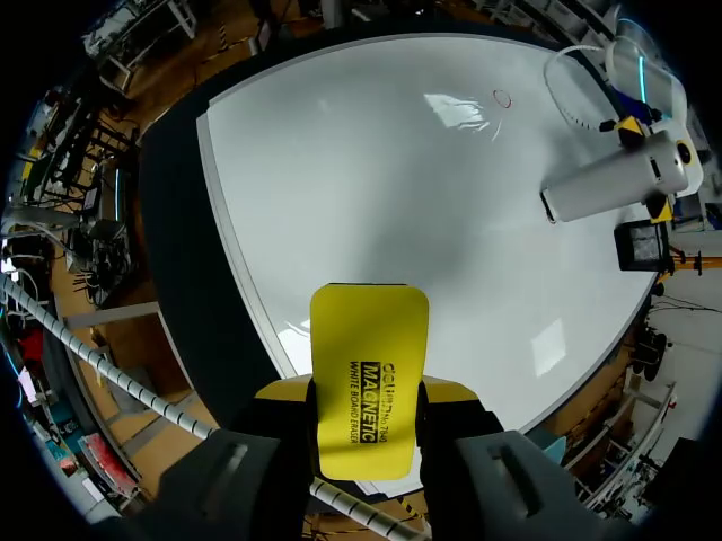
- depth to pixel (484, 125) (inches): 8.3
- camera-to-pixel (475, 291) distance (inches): 8.4
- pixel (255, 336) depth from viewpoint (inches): 8.3
